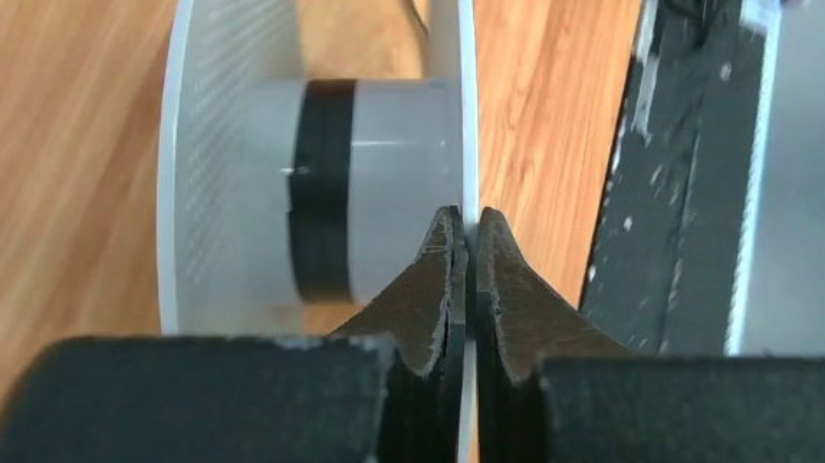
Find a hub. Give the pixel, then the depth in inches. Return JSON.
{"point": [321, 187], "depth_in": 7.1}
